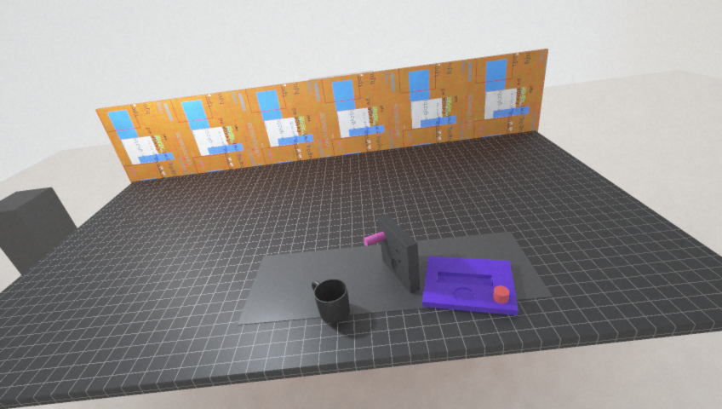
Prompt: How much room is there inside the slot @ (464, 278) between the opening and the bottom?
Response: 0.4 inches

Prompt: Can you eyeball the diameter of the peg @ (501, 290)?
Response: 1.2 inches

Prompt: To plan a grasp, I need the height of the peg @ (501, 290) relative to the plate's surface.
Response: 0.8 inches

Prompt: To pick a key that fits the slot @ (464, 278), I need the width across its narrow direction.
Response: 1.4 inches

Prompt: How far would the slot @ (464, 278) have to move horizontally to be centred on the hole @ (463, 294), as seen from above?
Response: 2.0 inches

